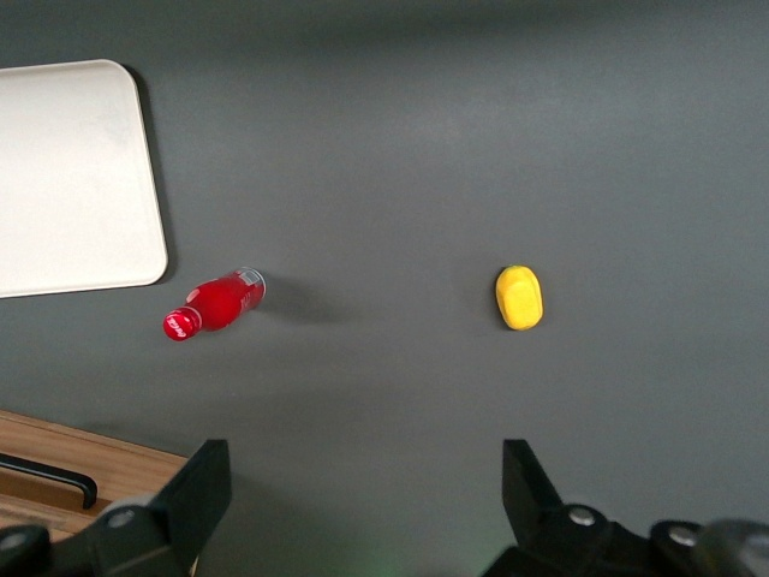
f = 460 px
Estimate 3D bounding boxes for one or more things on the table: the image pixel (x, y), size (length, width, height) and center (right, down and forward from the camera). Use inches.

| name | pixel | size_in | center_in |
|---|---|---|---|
| red bottle | [214, 304] | [1.9, 1.7, 7.3] | [-6.8, 0.4, 19.8] |
| yellow plastic object | [519, 299] | [3.1, 2.1, 1.4] | [6.6, 0.4, 22.8] |

